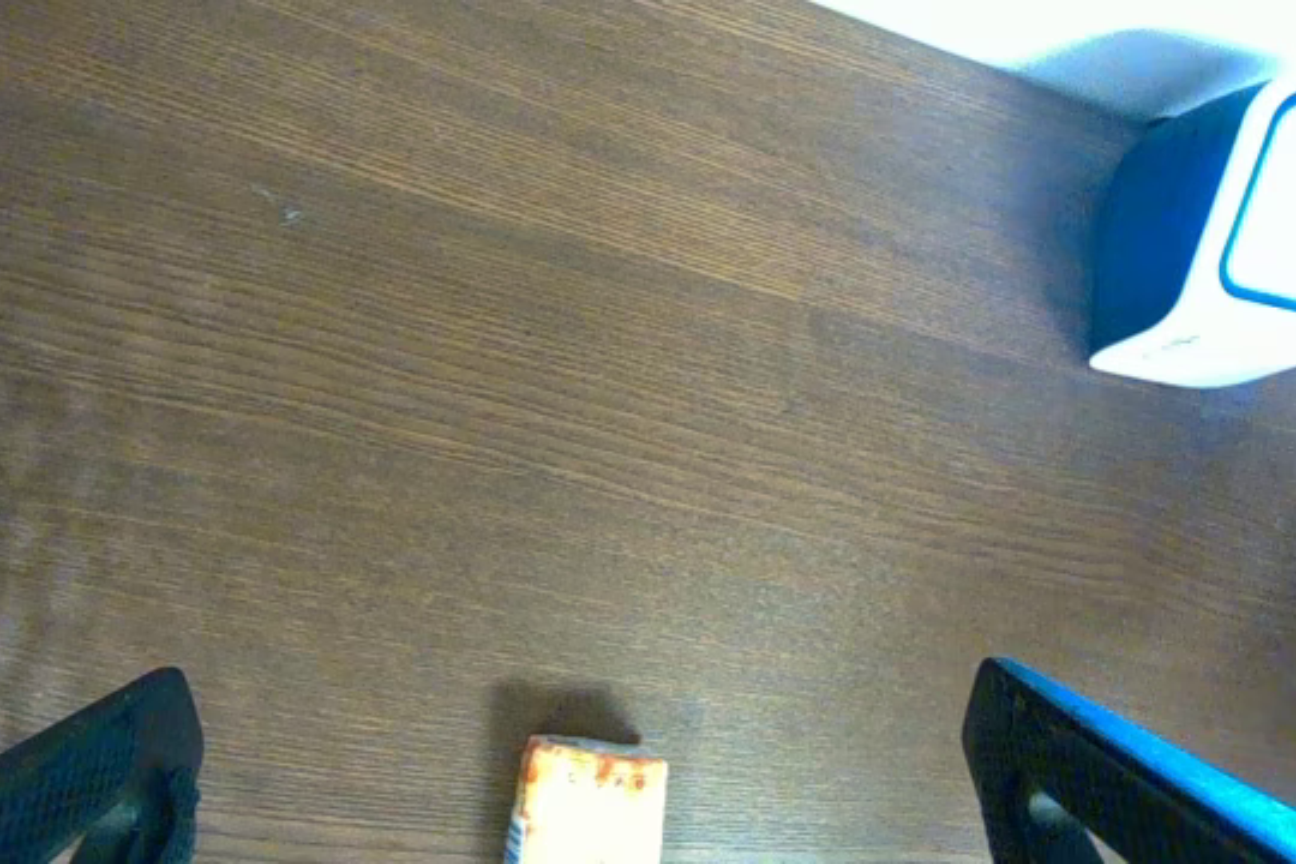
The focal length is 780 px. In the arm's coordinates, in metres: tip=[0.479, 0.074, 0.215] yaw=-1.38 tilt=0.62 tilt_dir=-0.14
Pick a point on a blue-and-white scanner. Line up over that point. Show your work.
Blue-and-white scanner: pixel (1222, 267)
Where the gripper would land: (461, 584)
Error right in the image ≈ 0.314 m
Error up in the image ≈ 0.135 m
Image right, in the arm's axes = (cos(yaw), sin(yaw)) = (cos(-1.38), sin(-1.38)) = (0.190, -0.982)
Image up, in the arm's axes = (-sin(yaw), cos(yaw)) = (0.982, 0.190)
Move = error right * image right + error up * image up = 0.314 * (0.190, -0.982) + 0.135 * (0.982, 0.190) = (0.192, -0.283) m
New position = tip + move = (0.479, 0.074) + (0.192, -0.283) = (0.671, -0.209) m
Length of the move = sqrt(0.192^2 + (-0.283)^2) = 0.342 m
Already lined up (within 0.02 m)? 0.342 >= 0.02, so no
